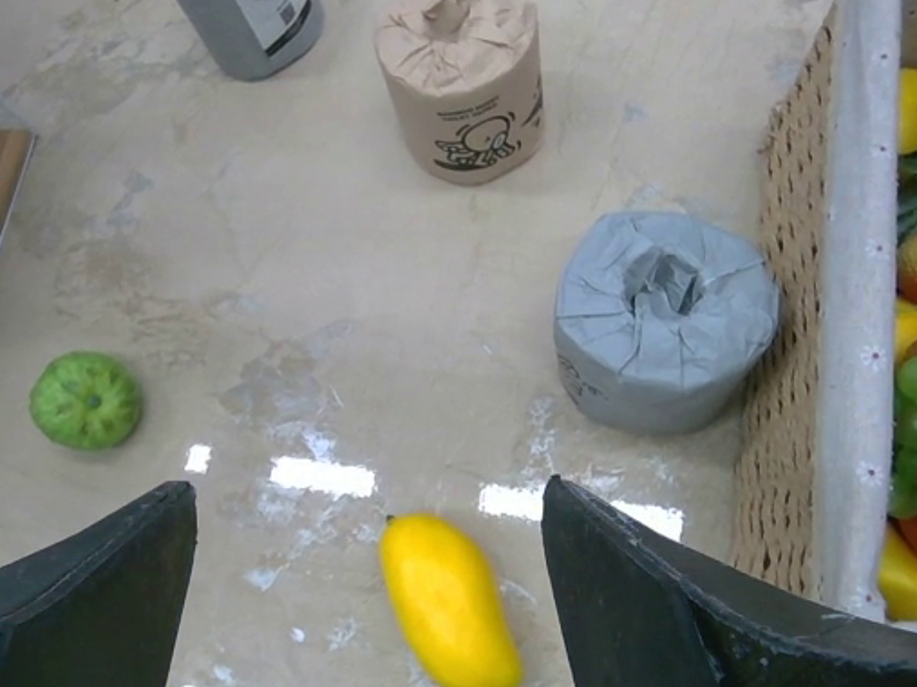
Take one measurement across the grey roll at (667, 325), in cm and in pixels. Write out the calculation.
Real size ≈ 10.8 cm
Endpoints: (556, 297), (766, 350)
Size in the image = sqrt((766 - 556)^2 + (350 - 297)^2) = 217 px
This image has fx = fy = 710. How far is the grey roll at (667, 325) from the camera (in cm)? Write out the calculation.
Distance = focal length * real size / size in the image = 710 * 10.8 / 217 = 35.3 cm
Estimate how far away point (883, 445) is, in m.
0.27
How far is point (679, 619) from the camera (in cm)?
8.2
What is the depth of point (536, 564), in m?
0.46
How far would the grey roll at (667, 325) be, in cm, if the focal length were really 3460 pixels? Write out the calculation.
Distance = focal length * real size / size in the image = 3460 * 10.8 / 217 = 172.2 cm
